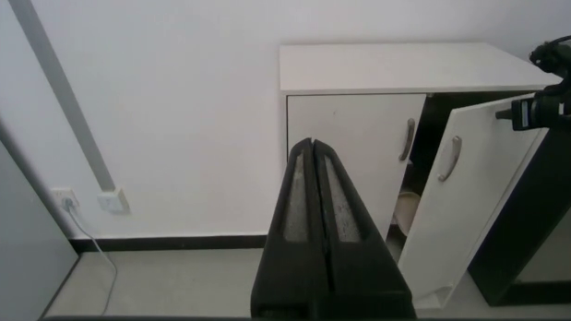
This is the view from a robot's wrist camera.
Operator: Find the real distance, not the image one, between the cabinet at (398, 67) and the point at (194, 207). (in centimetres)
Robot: 68.8 centimetres
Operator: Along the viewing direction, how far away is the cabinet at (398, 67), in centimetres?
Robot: 52.2 centimetres
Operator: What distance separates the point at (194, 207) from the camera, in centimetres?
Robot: 92.5 centimetres
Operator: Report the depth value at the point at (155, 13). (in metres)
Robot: 0.613 metres
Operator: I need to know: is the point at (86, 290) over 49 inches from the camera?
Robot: no
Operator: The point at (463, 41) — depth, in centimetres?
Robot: 66.1 centimetres
